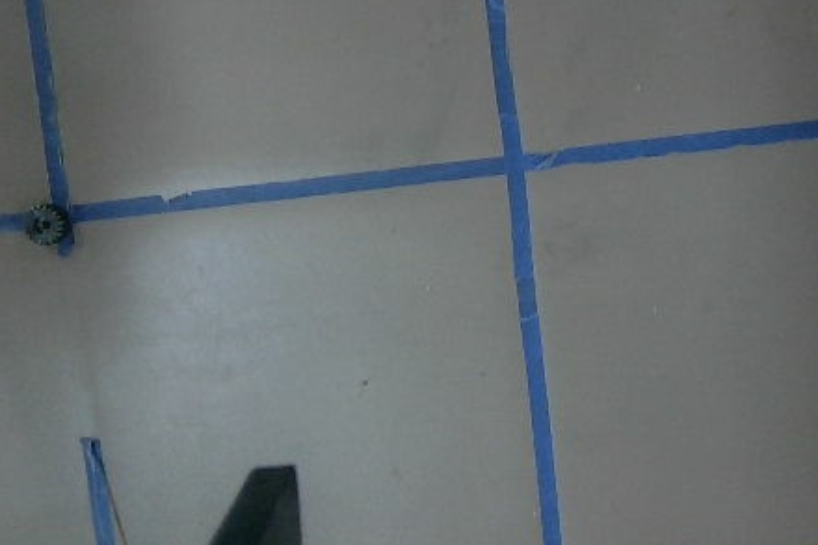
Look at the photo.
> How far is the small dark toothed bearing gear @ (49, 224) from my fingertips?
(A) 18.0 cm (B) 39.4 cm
(B) 39.4 cm
